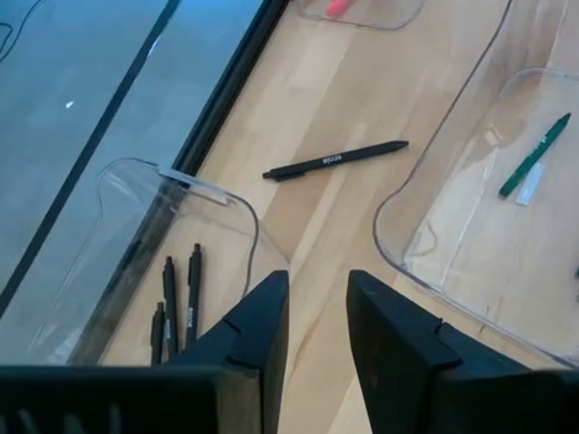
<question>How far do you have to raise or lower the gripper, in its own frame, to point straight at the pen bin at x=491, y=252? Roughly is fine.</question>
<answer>Down by 0.08 m.</answer>
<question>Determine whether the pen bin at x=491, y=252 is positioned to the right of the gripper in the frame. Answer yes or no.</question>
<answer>Yes.</answer>
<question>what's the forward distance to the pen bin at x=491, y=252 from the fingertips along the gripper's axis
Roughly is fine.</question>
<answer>About 0.20 m.</answer>
